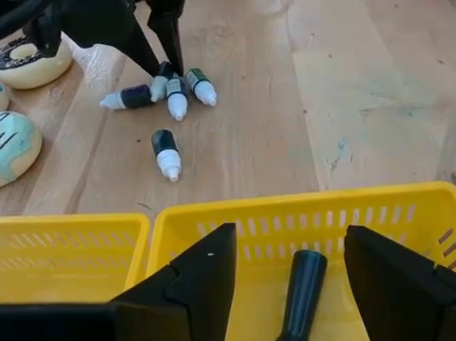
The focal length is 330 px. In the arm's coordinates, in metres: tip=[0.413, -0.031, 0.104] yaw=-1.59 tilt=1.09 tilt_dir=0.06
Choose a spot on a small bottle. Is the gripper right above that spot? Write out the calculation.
Small bottle: pixel (168, 157)
Going straight down, the gripper lands at: (301, 321)
Offset right in the image ≈ -0.092 m
Offset up in the image ≈ 0.124 m
Image right, in the arm's axes = (cos(yaw), sin(yaw)) = (cos(-1.59), sin(-1.59)) = (-0.019, -1.000)
Image up, in the arm's axes = (-sin(yaw), cos(yaw)) = (1.000, -0.019)
Move = offset right · image right + offset up · image up = -0.092 · (-0.019, -1.000) + 0.124 · (1.000, -0.019) = (0.126, 0.090) m
Target = tip + move = (0.413, -0.031) + (0.126, 0.090) = (0.539, 0.059) m
Distance to move = √(0.126² + 0.090²) = 0.155 m
Lined up (within 0.02 m)? 0.155 ≥ 0.02, so no
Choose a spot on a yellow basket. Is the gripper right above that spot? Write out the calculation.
Yellow basket: pixel (43, 258)
Going straight down, the gripper lands at: (301, 321)
Offset right in the image ≈ -0.157 m
Offset up in the image ≈ 0.041 m
Image right, in the arm's axes = (cos(yaw), sin(yaw)) = (cos(-1.59), sin(-1.59)) = (-0.019, -1.000)
Image up, in the arm's axes = (-sin(yaw), cos(yaw)) = (1.000, -0.019)
Move = offset right · image right + offset up · image up = -0.157 · (-0.019, -1.000) + 0.041 · (1.000, -0.019) = (0.044, 0.156) m
Target = tip + move = (0.413, -0.031) + (0.044, 0.156) = (0.457, 0.125) m
Distance to move = √(0.044² + 0.156²) = 0.162 m
Lined up (within 0.02 m)? 0.162 ≥ 0.02, so no
